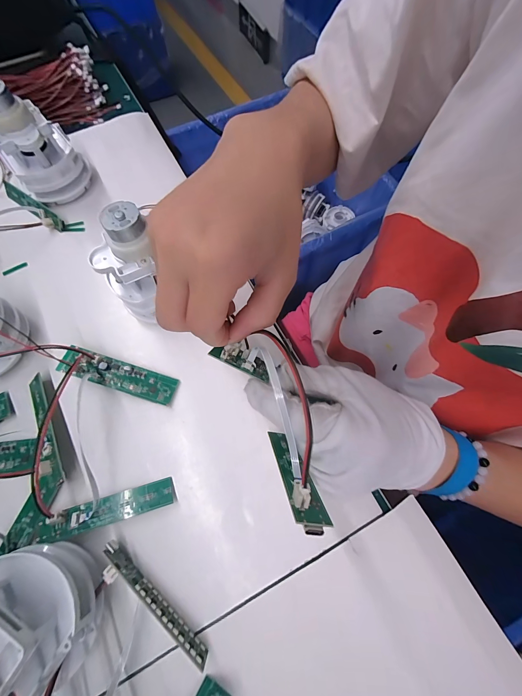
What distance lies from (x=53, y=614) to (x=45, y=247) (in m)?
0.281

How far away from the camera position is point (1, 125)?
0.228 meters

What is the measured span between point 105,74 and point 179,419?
446 mm

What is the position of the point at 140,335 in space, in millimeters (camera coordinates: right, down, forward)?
(-101, -10, 236)

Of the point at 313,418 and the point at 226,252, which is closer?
the point at 226,252

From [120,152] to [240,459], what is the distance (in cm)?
34.3

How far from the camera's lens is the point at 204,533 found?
0.187m

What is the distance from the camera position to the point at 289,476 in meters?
0.151

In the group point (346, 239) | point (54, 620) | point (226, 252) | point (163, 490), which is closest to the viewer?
point (226, 252)

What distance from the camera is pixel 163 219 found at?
0.125 m

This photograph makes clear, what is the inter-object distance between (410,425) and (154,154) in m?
0.364

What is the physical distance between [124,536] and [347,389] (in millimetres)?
172

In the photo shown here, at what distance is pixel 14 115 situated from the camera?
9.00 inches

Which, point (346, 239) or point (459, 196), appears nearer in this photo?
point (459, 196)

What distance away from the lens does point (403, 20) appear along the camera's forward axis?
148 mm

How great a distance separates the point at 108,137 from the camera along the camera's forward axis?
317mm

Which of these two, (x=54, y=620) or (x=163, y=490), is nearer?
(x=54, y=620)

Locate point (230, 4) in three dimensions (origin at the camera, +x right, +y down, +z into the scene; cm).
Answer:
(-19.8, -221.0, 181.3)

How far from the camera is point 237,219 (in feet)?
0.397

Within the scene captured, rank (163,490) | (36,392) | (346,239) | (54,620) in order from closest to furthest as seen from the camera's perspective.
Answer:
(54,620), (163,490), (36,392), (346,239)

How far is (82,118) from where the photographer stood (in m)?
0.336

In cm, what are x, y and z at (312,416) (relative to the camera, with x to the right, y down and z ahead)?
(2.7, 3.5, 14.6)

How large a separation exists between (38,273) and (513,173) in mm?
355
